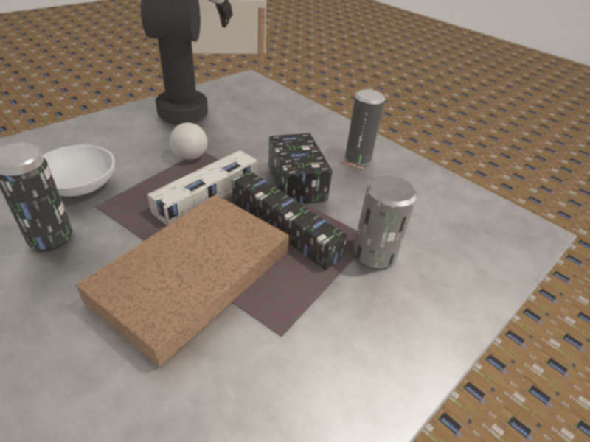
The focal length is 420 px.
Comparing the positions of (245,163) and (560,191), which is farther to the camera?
(560,191)

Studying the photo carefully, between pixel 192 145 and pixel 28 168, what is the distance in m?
0.281

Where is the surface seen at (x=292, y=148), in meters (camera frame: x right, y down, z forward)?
(-0.004, -0.125, 0.721)

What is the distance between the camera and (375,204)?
1.775ft

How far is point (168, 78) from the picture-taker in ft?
2.773

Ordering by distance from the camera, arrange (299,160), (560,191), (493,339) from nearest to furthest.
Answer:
(493,339)
(299,160)
(560,191)

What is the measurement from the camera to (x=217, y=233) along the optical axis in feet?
1.933

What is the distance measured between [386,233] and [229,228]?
21.9cm

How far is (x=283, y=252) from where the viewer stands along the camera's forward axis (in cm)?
60.9

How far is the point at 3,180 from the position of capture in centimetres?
50.9

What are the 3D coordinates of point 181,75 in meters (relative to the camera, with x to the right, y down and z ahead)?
(-0.228, -0.292, 0.840)

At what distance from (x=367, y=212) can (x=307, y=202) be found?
0.170 meters

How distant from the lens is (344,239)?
588 millimetres

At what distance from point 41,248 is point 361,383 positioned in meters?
0.465

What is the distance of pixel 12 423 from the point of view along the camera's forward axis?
0.416 meters

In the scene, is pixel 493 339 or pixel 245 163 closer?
pixel 493 339

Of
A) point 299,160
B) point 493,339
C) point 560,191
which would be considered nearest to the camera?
point 493,339

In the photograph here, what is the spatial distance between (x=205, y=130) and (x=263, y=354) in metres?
0.537

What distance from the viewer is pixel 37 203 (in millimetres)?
540

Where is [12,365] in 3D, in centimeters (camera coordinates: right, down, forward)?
(-31.0, 15.9, 46.1)

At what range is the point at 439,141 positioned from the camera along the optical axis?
8.770 feet

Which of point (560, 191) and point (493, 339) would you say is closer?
point (493, 339)

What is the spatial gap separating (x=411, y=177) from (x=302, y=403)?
490 mm
